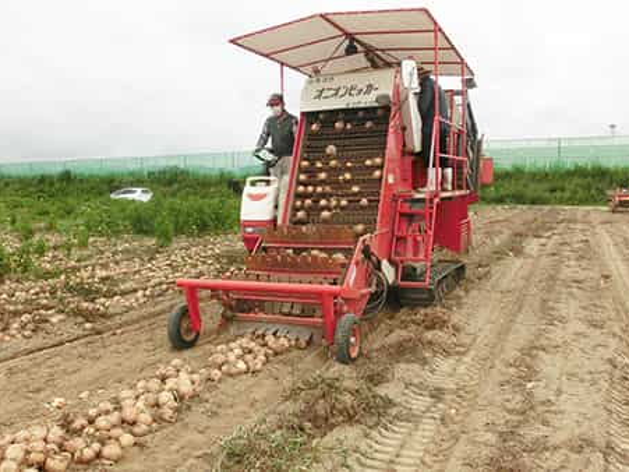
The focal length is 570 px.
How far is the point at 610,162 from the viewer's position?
39.7 metres

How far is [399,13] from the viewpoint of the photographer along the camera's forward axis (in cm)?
593

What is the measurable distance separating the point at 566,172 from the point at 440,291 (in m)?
29.3

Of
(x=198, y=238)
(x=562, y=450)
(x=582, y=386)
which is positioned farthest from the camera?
(x=198, y=238)

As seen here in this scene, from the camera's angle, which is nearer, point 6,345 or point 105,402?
point 105,402

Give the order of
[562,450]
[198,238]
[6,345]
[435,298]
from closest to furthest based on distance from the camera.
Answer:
[562,450] → [6,345] → [435,298] → [198,238]

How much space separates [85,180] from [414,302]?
36574 millimetres

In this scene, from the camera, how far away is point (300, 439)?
11.4ft

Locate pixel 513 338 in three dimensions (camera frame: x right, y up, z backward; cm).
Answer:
(199, -102, -576)

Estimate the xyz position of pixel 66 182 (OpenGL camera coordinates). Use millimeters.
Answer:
(-16889, 3653, -38830)

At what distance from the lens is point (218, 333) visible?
5.76 m

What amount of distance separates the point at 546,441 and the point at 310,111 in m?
4.84

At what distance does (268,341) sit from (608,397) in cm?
278

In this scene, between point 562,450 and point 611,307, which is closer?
point 562,450

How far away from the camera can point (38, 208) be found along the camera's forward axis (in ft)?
70.5

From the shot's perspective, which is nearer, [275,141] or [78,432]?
[78,432]

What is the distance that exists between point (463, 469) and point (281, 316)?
2.51 metres

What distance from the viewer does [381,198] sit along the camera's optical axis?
6364 mm

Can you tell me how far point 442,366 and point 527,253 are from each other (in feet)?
23.6

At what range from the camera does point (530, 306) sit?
7062mm

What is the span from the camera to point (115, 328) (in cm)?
641

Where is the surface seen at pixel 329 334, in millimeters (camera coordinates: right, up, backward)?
(133, -855, -5003)

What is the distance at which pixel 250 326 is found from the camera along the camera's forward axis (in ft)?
18.3
